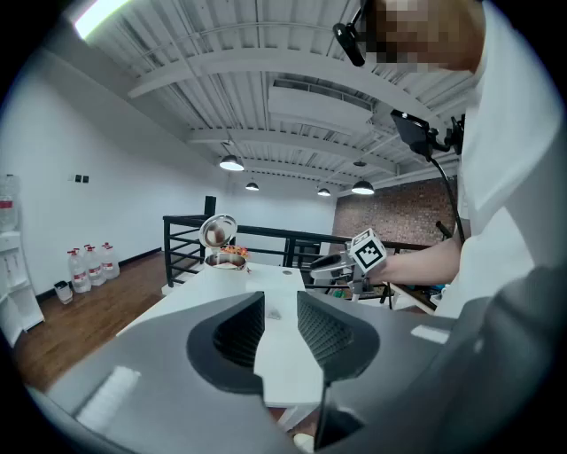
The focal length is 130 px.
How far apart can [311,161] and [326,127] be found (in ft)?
7.856

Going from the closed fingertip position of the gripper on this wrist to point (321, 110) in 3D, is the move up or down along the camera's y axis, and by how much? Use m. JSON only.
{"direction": "up", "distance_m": 1.666}

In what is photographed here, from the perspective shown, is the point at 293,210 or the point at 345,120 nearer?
the point at 345,120

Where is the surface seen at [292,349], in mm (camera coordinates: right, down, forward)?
(28, 365, 315)

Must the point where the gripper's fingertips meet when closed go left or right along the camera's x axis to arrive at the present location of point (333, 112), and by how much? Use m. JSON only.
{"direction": "right", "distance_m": 0.687}

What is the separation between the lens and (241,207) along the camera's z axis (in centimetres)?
540.4

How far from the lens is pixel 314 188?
5.421 m

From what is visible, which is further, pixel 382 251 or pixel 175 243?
pixel 175 243

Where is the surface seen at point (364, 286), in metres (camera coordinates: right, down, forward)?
(0.213, 0.157, 0.303)

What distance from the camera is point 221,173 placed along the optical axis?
16.166 ft

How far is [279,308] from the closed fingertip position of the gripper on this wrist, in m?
0.492

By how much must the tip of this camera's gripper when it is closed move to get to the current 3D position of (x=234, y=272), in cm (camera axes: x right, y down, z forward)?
(-14.1, 7.1, 23.1)

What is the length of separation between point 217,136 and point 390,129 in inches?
138.02

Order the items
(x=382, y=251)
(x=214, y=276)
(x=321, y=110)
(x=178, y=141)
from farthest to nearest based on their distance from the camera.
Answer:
(x=178, y=141), (x=321, y=110), (x=214, y=276), (x=382, y=251)

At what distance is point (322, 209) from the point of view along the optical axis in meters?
5.551

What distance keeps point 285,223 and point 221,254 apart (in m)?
5.096

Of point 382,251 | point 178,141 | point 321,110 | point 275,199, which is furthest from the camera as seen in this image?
point 275,199

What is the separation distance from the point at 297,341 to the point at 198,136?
395.1 centimetres

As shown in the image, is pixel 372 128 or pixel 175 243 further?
pixel 175 243

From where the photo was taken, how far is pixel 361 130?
1684 millimetres

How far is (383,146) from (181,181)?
483.4 centimetres

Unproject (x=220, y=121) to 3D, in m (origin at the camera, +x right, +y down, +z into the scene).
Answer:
(-1.285, -2.163, 2.156)

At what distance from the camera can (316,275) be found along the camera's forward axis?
337 millimetres

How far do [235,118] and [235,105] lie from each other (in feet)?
1.281

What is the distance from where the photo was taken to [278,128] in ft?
8.191

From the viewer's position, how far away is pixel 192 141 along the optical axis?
8.459 feet

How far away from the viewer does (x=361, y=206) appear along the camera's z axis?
4.383 metres
